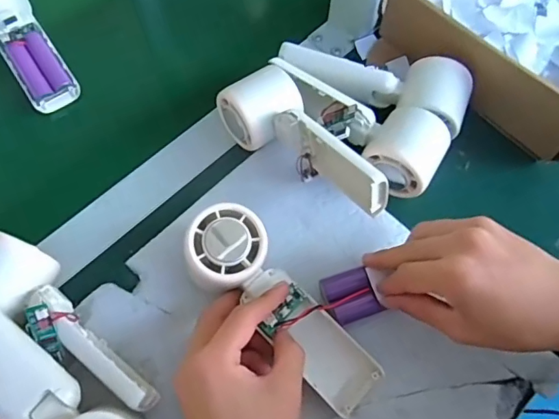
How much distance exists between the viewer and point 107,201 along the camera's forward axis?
403mm

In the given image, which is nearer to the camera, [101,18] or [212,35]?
[101,18]

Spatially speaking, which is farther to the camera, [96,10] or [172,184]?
[96,10]

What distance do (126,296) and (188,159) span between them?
0.123 m

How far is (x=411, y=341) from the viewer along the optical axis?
36.7cm

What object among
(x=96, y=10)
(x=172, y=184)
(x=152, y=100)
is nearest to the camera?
(x=172, y=184)

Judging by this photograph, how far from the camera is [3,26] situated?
17.95 inches

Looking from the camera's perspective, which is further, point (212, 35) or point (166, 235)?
point (212, 35)

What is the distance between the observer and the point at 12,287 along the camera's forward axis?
0.339 meters

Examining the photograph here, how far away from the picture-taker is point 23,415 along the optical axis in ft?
0.985

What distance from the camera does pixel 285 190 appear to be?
41.4cm

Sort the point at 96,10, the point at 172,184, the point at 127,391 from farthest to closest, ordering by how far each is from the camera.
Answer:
the point at 96,10 > the point at 172,184 > the point at 127,391

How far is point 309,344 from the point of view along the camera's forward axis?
35.1 centimetres

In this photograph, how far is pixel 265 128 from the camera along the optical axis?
40.2cm

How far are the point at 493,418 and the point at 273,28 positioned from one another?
827mm

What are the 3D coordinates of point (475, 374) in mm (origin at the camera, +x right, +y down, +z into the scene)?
(138, 116, 366)

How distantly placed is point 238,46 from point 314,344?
78.9 centimetres

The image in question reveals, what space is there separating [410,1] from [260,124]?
171 mm

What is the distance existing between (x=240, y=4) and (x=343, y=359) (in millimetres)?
793

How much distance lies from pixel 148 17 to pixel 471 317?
2.512ft

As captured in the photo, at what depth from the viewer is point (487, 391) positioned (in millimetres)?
361

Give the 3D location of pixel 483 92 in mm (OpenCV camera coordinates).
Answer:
(178, -104, 439)

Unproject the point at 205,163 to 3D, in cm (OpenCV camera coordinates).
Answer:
(-6.3, -3.9, 42.4)
